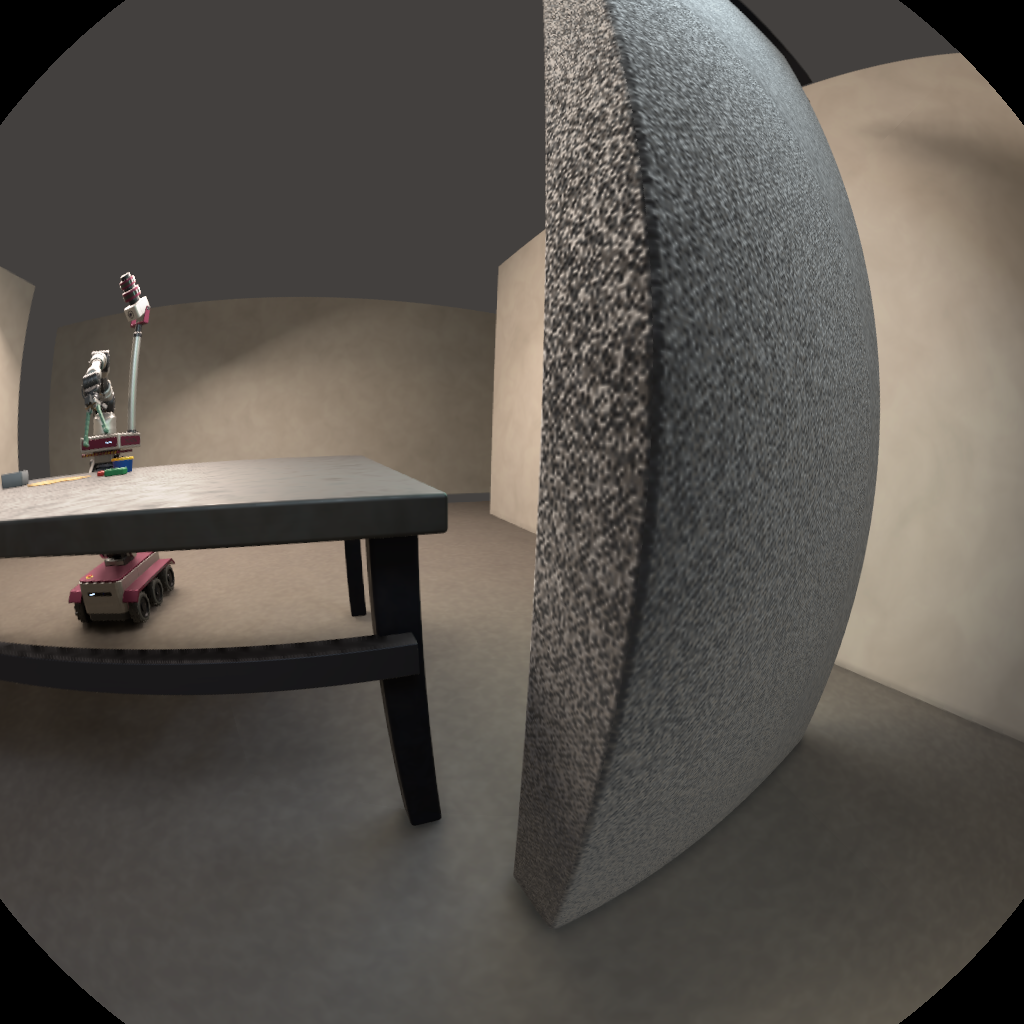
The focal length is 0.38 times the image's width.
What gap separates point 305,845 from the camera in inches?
22.19

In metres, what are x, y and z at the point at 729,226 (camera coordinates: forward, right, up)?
(0.280, 0.226, 0.297)

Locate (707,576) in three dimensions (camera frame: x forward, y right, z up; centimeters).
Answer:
(33.1, 18.5, -6.1)

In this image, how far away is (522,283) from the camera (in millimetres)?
3637

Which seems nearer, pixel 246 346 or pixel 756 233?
pixel 756 233

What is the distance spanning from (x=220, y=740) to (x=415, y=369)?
5.643 meters

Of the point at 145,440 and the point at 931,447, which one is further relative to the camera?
the point at 145,440

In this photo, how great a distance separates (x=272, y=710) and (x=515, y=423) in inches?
136.19

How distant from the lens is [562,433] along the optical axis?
37.2 centimetres

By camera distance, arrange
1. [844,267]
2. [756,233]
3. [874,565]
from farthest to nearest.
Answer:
[874,565]
[844,267]
[756,233]

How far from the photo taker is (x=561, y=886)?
0.396m

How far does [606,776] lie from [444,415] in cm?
602.6

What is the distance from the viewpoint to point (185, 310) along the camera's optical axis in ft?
12.204

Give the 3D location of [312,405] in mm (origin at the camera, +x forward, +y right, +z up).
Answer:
(5000, -2918, 1558)

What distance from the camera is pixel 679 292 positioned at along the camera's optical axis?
257 mm

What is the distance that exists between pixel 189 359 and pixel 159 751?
18.751 ft

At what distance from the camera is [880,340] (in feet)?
3.221

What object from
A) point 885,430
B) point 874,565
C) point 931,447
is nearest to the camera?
point 931,447

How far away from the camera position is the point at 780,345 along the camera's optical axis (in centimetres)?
34.5

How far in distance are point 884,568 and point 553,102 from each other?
73.48 inches

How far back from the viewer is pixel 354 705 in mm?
1135

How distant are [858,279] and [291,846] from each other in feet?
6.236
